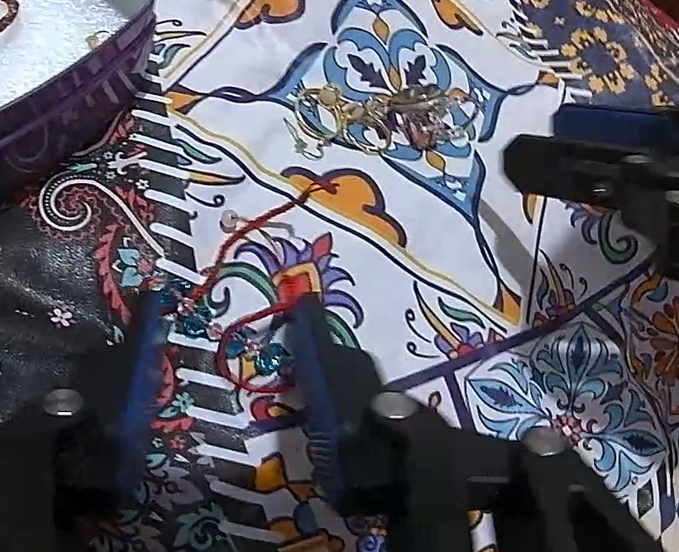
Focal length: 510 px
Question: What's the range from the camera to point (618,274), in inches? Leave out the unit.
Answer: 7.0

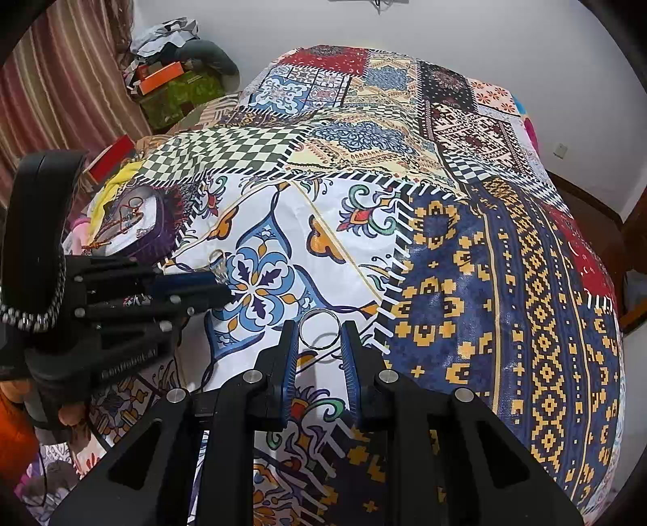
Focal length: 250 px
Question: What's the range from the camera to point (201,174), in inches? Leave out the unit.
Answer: 9.6

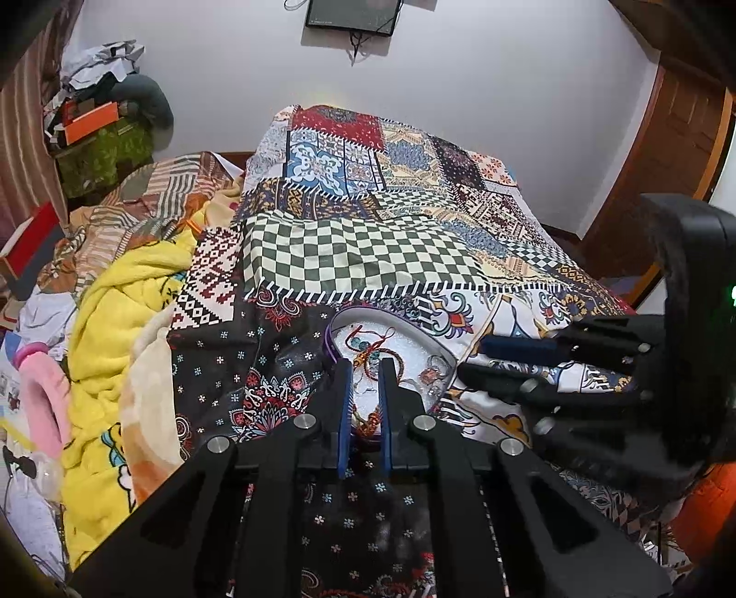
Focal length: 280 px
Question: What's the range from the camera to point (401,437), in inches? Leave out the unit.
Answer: 3.0

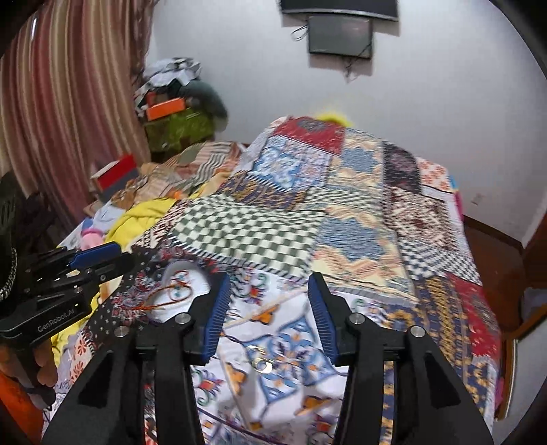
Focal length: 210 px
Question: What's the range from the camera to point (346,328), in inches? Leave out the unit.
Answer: 2.8

